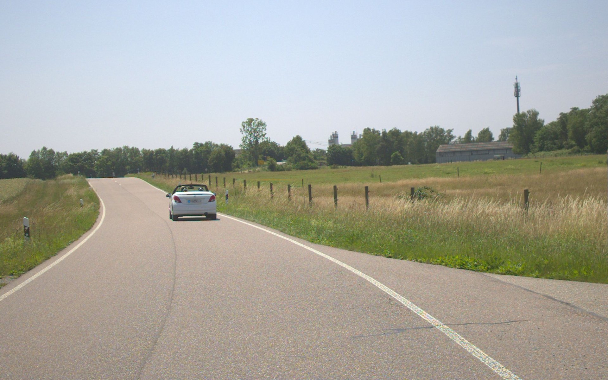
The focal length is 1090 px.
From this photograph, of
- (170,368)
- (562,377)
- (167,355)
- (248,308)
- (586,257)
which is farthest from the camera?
(586,257)

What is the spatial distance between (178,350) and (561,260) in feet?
27.5

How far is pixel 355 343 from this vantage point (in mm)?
9970

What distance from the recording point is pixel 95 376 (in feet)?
28.8

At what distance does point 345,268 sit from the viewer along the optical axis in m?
18.6

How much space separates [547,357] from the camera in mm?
9104

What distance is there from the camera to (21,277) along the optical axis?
2135 centimetres

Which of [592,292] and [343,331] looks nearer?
[343,331]

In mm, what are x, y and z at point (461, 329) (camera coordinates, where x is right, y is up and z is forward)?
(1601, -1426, 10866)

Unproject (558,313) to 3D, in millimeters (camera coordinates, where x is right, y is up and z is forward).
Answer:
(2868, -1417, 12119)

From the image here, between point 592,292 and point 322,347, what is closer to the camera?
point 322,347

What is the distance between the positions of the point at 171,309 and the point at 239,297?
133 centimetres

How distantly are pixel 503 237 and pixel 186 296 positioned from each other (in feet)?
24.8

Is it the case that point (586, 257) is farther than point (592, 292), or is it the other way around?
point (586, 257)

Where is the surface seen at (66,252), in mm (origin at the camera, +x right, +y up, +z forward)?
(-5787, -1629, 26631)

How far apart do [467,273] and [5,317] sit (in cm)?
746

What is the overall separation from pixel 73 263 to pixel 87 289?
6.41 meters

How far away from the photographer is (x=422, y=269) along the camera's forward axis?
1813cm

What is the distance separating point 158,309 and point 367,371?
16.4ft

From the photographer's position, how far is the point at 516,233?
20288 mm

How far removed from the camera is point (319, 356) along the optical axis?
30.7 ft

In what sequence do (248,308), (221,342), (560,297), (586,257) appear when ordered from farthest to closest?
(586,257) > (560,297) > (248,308) > (221,342)

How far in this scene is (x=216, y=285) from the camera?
15.8 m
